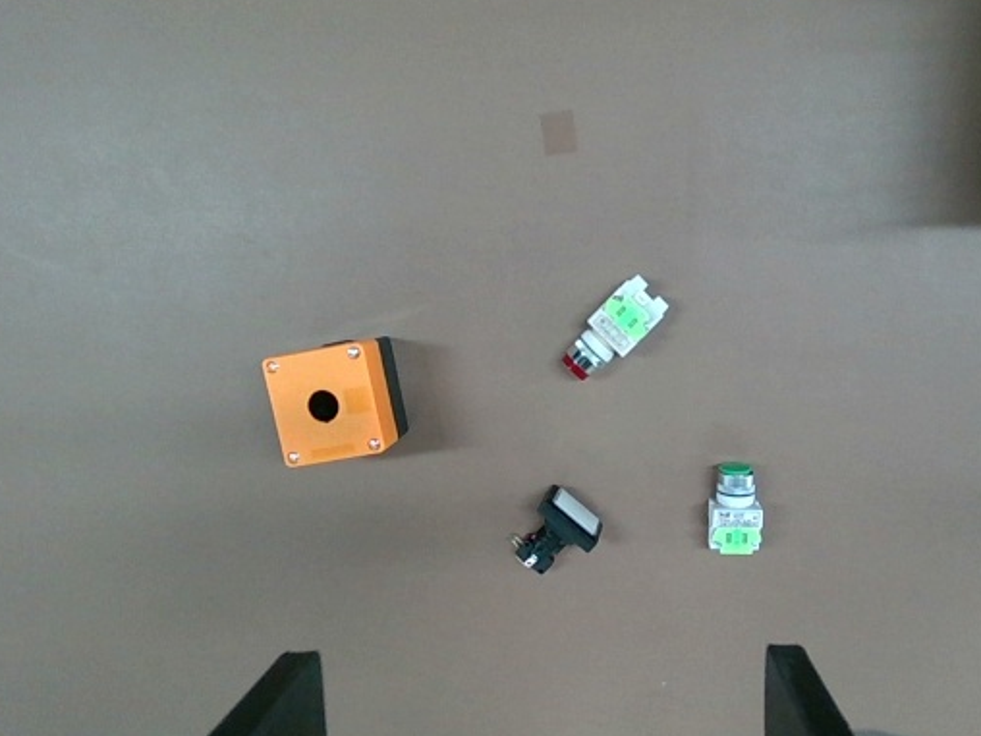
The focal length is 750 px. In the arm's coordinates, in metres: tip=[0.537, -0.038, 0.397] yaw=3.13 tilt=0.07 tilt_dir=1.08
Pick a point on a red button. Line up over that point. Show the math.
Red button: at (616, 325)
Spot straight below the gripper: (601, 381)
Gap right in the picture ~ 0.013 m
Gap up in the picture ~ 0.044 m
Picture right, in the arm's axes = (cos(yaw), sin(yaw)) = (cos(3.13), sin(3.13)) = (-1.000, 0.012)
Picture up, in the arm's axes = (-sin(yaw), cos(yaw)) = (-0.012, -1.000)
Move = gap right * picture right + gap up * picture up = 0.013 * (-1.000, 0.012) + 0.044 * (-0.012, -1.000) = (-0.014, -0.044) m
Target = tip + move = (0.537, -0.038) + (-0.014, -0.044) = (0.523, -0.082) m
Distance to move = sqrt((-0.014)**2 + (-0.044)**2) = 0.046 m
Lined up before moving (within 0.02 m)? 0.046 >= 0.02, so no
